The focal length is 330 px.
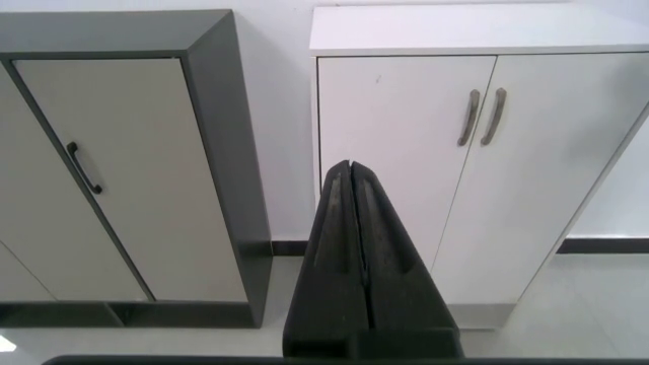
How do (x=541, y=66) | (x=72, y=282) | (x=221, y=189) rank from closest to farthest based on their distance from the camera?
(x=541, y=66)
(x=221, y=189)
(x=72, y=282)

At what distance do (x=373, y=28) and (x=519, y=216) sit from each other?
504 mm

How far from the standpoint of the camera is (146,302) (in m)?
0.916

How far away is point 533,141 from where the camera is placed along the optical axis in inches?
23.52

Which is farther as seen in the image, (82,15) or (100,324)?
(100,324)

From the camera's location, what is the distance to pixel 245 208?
848 millimetres

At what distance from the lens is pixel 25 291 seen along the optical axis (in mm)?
874

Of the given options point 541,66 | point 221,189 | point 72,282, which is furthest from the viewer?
point 72,282

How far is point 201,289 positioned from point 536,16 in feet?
3.168

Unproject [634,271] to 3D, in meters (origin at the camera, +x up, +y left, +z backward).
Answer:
(-0.293, -1.091, -1.159)

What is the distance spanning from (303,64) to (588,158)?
619mm

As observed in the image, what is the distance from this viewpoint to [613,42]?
509 millimetres

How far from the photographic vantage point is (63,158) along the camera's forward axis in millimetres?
606

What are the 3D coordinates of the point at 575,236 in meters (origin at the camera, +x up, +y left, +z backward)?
(-0.179, -0.920, -1.203)

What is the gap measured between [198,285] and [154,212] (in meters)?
0.267

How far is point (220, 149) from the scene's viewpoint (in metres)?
0.656

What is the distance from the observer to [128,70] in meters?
0.506

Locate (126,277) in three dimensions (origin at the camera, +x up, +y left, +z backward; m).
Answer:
(-0.228, 0.502, -0.840)

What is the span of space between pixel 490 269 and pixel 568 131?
15.89 inches

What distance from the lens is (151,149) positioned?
0.596 metres

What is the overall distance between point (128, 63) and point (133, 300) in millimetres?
685

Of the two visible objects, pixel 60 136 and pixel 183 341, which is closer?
pixel 60 136

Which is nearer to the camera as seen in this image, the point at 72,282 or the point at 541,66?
the point at 541,66
